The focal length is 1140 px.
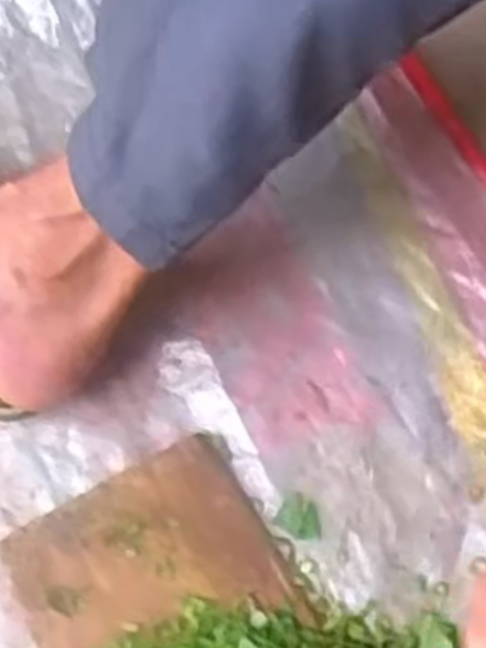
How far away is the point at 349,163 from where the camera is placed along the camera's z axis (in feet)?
2.246

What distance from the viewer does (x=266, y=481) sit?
2.055 feet

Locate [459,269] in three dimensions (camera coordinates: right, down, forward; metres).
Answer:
(0.126, -0.032, 0.669)

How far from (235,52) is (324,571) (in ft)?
0.938

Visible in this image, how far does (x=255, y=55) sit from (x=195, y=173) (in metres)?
0.073

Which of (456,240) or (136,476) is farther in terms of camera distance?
(456,240)

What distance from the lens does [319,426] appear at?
25.00 inches

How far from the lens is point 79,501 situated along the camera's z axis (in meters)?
0.606

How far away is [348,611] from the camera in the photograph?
0.602 metres

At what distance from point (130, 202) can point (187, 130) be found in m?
0.052

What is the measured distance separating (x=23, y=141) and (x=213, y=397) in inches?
7.83

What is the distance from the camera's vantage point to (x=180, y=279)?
656 millimetres

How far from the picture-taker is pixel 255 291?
0.661 m

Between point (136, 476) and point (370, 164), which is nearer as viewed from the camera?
point (136, 476)

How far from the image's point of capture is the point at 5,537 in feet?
1.998

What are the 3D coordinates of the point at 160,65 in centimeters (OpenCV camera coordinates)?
(-3.6, -11.1, 48.5)

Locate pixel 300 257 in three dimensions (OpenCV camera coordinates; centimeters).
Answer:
(3.3, -3.9, 66.9)

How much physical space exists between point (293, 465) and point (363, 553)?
5.8 centimetres

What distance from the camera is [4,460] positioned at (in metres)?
0.633

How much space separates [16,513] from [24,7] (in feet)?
1.026
